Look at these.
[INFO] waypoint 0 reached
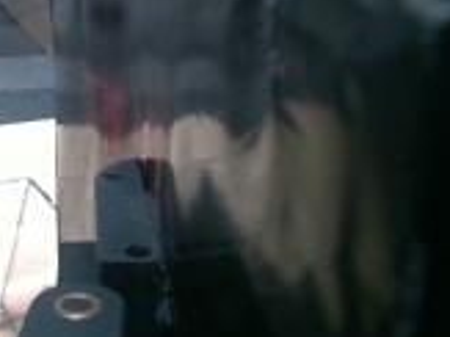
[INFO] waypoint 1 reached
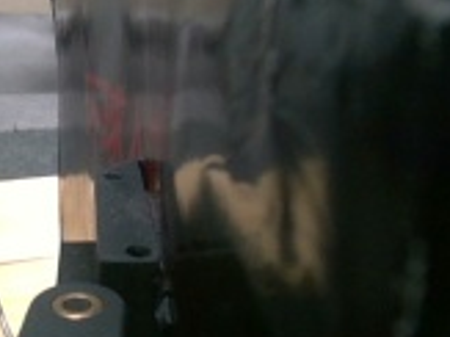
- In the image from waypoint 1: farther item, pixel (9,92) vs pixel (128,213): pixel (9,92)
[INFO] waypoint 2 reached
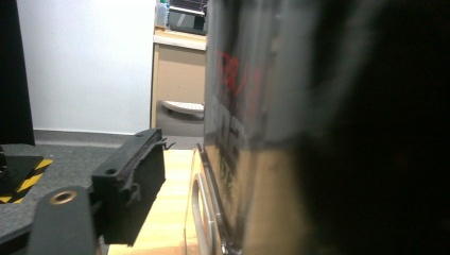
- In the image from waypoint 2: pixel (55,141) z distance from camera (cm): 144.9
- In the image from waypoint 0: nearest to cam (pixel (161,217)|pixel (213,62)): pixel (213,62)
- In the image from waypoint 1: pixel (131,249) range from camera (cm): 8.7
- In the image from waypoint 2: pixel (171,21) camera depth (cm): 172.7
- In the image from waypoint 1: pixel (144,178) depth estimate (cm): 10.7
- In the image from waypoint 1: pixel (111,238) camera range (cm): 8.8
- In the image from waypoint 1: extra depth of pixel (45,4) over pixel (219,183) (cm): 149.3
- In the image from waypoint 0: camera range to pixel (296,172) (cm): 5.9
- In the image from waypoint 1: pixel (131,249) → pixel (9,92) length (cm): 182.4
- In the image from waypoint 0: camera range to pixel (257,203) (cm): 6.6
